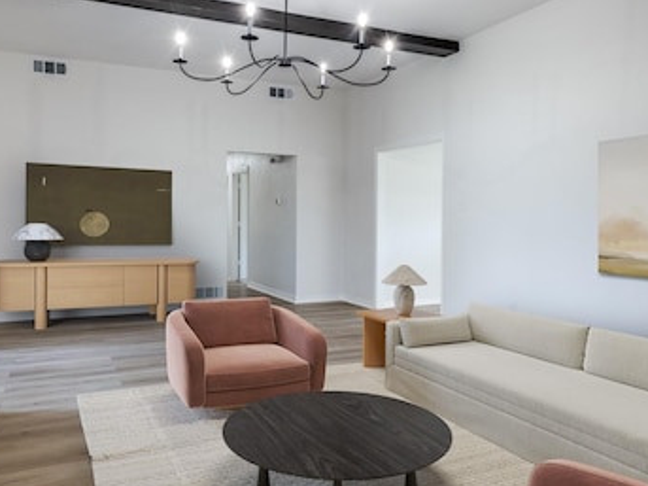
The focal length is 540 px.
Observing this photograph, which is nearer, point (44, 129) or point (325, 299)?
point (44, 129)

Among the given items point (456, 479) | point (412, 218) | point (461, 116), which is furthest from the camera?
point (412, 218)

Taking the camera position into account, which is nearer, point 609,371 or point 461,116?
point 609,371

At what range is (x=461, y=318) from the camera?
4.36 m

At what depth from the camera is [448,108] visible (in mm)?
6299

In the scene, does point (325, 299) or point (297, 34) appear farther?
point (325, 299)

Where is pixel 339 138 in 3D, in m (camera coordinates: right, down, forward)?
(0.20, -1.63, 8.55)

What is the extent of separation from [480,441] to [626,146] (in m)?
2.59

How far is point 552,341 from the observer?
3.80 meters

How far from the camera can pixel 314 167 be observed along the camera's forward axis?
27.5 feet

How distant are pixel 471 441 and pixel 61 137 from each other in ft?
19.5

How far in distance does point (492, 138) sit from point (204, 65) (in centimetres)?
367

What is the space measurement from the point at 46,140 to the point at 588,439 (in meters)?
6.50

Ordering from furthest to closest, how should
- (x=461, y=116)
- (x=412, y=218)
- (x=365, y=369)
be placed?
(x=412, y=218) > (x=461, y=116) > (x=365, y=369)

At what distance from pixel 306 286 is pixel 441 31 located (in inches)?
165

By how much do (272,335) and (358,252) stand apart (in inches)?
168

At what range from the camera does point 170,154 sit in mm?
7326

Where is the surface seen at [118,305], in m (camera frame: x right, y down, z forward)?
(-2.56, 0.77, 6.54)

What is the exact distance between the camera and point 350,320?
276 inches

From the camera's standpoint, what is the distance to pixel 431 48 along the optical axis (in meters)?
5.91

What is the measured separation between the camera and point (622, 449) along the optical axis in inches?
105

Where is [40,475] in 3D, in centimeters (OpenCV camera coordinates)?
(-147, 120, 271)

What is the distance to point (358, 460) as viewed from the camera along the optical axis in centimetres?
230
